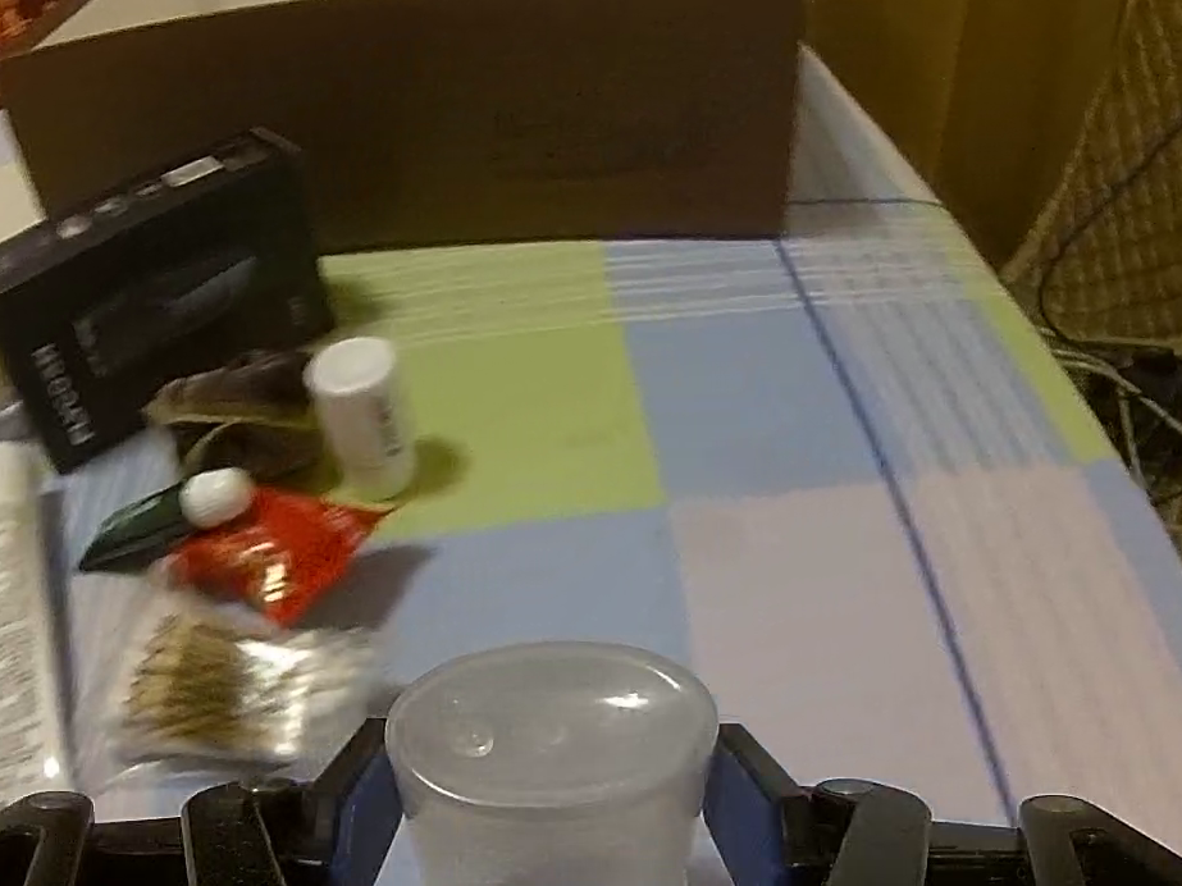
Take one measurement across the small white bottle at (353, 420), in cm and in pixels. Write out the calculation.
True span ≈ 2.6 cm
Edges: (322, 427), (406, 411)
Span in the image = sqrt((406 - 322)^2 + (427 - 411)^2) = 86 px
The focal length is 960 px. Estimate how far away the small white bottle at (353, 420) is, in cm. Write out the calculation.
Depth = focal length * true span / span in the image = 960 * 2.6 / 86 = 29.0 cm
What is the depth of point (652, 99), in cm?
33.8
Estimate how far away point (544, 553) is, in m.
0.284
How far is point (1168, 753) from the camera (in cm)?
22.2
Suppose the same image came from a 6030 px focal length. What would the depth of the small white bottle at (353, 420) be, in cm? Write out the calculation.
Depth = focal length * true span / span in the image = 6030 * 2.6 / 86 = 182.3 cm
